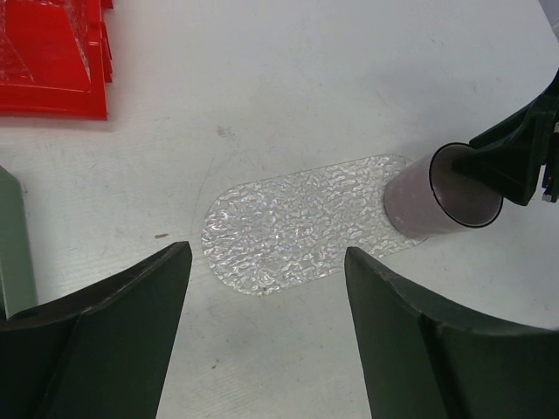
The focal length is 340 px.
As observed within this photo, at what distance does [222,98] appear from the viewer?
38.0 cm

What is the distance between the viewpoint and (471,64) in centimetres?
50.9

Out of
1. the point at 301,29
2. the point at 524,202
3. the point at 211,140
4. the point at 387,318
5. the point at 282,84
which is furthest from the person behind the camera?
the point at 301,29

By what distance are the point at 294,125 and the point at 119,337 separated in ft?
1.131

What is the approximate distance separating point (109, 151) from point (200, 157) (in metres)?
0.087

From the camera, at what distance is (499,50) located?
0.535 m

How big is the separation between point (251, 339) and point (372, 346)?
24.4 cm

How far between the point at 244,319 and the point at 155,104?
0.238 m

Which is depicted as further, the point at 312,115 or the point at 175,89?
the point at 312,115

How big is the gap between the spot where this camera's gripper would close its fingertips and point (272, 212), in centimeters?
21.7

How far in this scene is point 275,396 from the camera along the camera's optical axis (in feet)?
1.063

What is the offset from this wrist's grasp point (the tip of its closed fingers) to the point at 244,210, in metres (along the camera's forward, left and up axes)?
(0.208, 0.030, 0.020)

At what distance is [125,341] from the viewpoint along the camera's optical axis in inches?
3.52

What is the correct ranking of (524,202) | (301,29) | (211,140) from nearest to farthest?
(524,202) < (211,140) < (301,29)

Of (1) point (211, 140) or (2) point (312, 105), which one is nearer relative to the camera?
(1) point (211, 140)

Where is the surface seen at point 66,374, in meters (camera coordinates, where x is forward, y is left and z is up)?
(0.065, 0.041, -0.031)

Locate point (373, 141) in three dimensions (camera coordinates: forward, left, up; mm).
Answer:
(424, -118, 89)

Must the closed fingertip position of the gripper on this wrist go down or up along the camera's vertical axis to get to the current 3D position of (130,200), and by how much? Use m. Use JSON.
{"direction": "up", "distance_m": 0.030}

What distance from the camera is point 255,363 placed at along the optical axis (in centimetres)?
32.6

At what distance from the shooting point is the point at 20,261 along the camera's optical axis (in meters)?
0.267

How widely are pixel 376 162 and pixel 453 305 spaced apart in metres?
0.353

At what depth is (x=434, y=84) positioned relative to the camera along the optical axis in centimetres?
47.8

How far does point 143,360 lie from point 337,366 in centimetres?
28.8

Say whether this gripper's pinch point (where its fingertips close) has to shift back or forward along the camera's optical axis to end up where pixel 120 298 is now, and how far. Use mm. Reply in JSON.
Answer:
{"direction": "back", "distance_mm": 62}

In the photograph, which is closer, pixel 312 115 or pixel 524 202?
pixel 524 202

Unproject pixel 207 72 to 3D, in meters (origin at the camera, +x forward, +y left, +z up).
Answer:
(0.383, 0.079, 0.157)

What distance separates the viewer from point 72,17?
34.9cm
